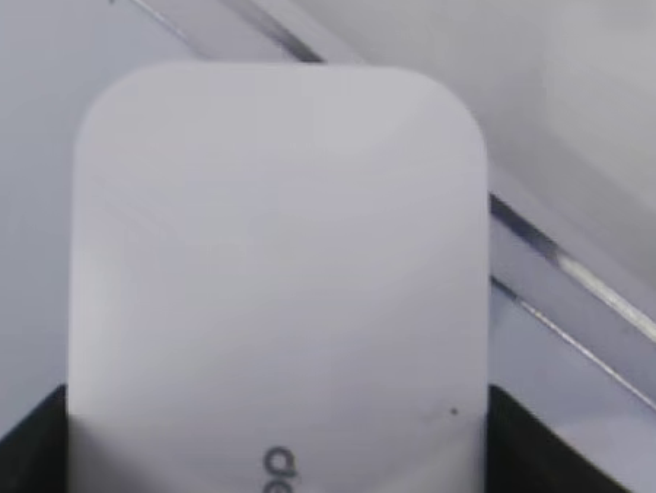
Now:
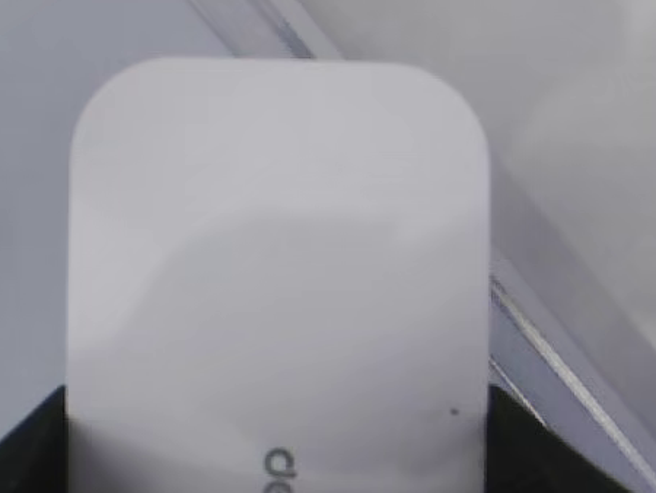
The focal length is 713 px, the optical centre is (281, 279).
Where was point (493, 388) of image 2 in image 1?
on the gripper
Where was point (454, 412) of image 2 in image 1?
moved
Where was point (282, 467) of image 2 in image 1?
moved
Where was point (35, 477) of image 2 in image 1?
on the gripper
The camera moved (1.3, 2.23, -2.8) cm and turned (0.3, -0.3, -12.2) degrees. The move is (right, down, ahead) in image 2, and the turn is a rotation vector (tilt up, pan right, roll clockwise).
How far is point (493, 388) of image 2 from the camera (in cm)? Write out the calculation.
In image 1: it moves with the camera, so can't triangulate
Depth by eye ≈ 11.1 cm
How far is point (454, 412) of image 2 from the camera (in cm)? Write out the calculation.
In image 1: it moved, so can't triangulate
Depth by eye ≈ 10.4 cm
